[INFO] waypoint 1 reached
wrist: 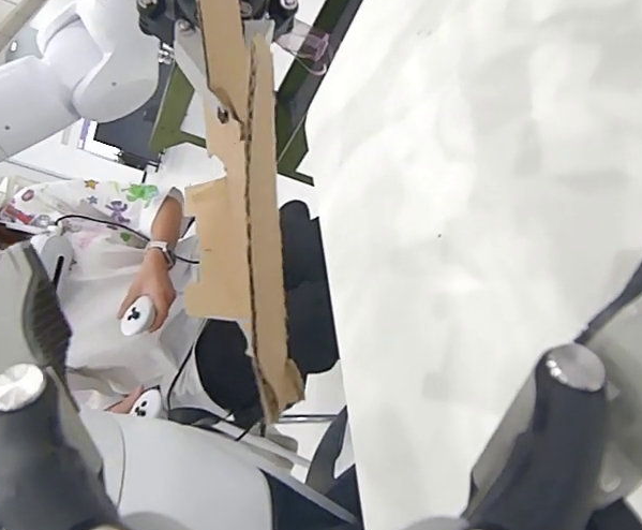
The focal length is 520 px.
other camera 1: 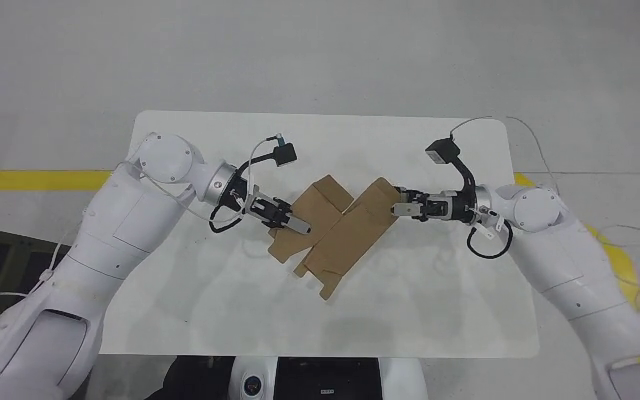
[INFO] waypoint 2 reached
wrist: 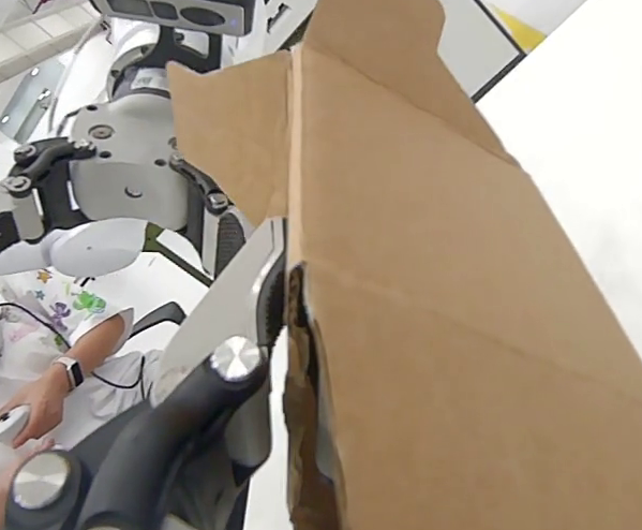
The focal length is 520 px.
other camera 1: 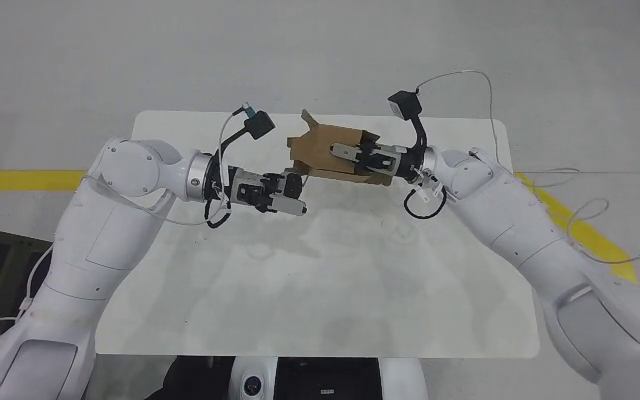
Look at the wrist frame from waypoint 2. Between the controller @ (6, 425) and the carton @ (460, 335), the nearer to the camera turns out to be the carton.
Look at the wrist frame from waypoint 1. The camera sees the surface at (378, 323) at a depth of forty-six centimetres.
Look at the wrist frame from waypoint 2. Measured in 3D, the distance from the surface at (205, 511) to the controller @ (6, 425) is ninety-six centimetres.
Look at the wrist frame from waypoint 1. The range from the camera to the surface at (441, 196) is forty-one centimetres.
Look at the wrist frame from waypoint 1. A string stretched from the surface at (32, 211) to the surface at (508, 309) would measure ninety-seven centimetres.
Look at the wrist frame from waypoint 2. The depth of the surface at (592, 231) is thirty-seven centimetres.
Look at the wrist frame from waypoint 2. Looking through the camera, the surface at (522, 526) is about seven centimetres away.
